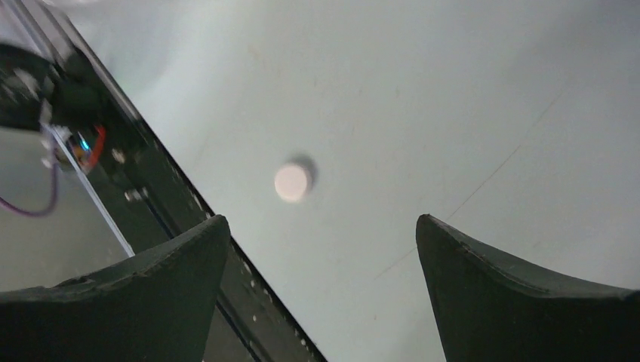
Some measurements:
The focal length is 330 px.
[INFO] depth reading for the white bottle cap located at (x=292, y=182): 35.5 centimetres.
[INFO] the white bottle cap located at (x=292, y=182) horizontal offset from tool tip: 3.2 centimetres left.
